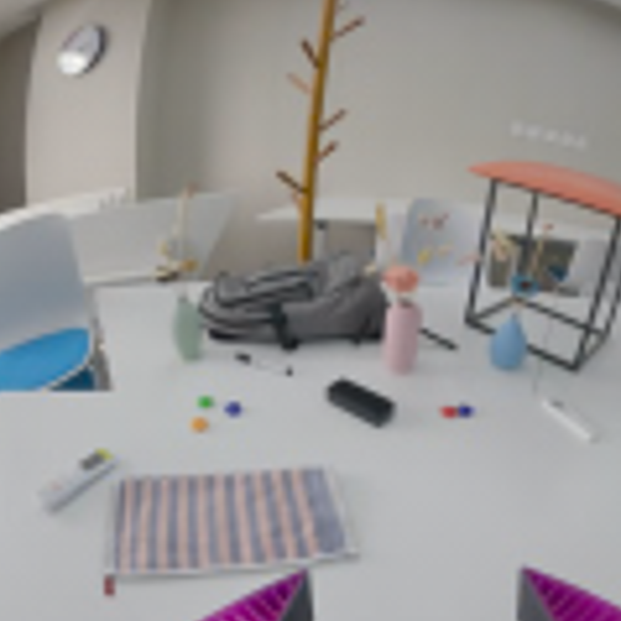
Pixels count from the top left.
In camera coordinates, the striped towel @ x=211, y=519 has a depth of 1.9 feet.
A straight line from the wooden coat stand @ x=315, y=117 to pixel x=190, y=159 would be 5.7 feet long.
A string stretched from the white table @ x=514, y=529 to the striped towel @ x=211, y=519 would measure 1.4 feet.
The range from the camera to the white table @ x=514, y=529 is 1.8 feet.
